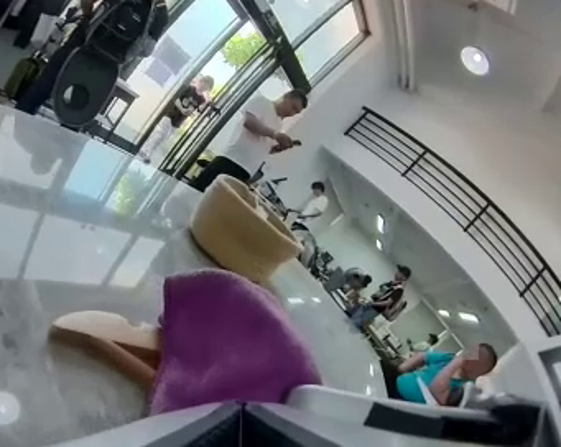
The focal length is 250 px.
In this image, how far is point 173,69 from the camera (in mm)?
2858

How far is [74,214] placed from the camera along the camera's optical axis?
0.599 ft

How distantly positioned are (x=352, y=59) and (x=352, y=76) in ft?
0.997

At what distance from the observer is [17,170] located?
16.0 centimetres

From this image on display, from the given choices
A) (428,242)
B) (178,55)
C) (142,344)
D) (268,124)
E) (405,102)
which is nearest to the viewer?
(142,344)

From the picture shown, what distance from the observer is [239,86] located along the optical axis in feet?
11.954

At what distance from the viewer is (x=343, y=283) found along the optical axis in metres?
3.479

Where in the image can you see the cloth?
(219, 342)

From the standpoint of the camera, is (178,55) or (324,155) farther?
(324,155)

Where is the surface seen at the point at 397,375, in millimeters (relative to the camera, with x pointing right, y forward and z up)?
(1002, 1731, -1180)

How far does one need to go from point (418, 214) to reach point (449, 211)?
581 millimetres

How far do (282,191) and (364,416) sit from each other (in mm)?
5434

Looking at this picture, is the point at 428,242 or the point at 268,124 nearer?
the point at 268,124

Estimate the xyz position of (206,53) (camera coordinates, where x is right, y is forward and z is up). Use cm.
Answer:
(-87.4, 299.8, 228.4)

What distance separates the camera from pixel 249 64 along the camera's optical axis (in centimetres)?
352.9

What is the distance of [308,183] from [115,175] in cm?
576.3

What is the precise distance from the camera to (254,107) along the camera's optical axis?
1.954 m

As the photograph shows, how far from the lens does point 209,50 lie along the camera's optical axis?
2997 mm
